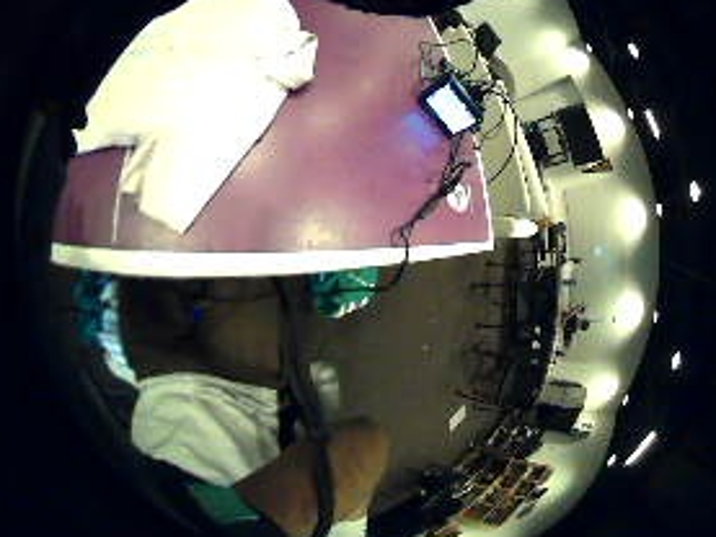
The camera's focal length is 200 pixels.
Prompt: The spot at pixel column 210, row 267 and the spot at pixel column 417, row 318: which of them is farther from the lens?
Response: spot at pixel column 417, row 318

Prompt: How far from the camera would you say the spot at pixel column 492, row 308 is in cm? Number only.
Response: 233.8

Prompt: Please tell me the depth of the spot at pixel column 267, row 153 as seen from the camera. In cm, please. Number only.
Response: 25.3

